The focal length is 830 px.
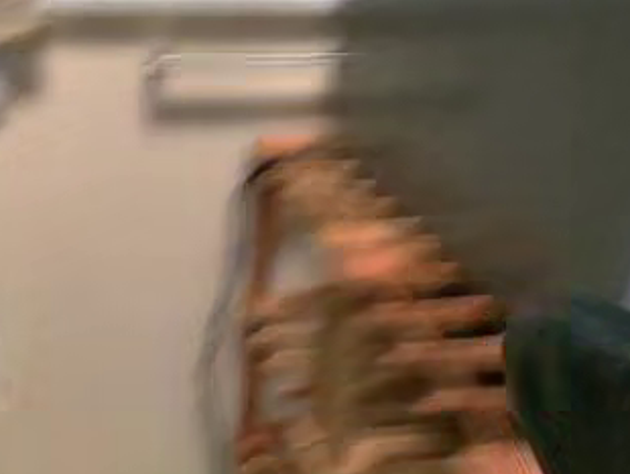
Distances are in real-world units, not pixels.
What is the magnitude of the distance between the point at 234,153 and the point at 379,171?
0.17m

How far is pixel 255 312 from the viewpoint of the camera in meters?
0.85

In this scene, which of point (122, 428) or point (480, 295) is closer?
point (480, 295)

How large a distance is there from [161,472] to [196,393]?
11.8 centimetres

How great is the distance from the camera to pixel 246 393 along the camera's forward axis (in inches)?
35.71

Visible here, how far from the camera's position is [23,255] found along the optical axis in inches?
31.23

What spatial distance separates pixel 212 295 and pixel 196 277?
30 millimetres

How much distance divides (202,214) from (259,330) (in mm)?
136

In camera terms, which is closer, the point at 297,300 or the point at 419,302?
the point at 419,302

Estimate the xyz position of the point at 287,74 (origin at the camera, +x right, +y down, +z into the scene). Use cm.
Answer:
(-2.7, -15.4, 79.4)

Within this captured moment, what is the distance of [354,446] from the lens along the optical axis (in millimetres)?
648

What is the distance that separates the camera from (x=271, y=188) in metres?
0.80

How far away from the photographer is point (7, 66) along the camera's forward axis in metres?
0.71

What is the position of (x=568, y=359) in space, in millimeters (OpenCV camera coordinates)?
(26, 13, 91)

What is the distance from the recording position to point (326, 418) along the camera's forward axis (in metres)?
0.65

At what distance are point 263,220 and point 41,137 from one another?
0.751ft

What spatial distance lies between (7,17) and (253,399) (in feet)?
1.55

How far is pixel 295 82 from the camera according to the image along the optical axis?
2.623ft

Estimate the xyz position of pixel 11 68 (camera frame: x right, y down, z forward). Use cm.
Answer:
(-27.1, -15.1, 71.0)

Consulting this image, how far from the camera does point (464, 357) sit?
0.52 metres
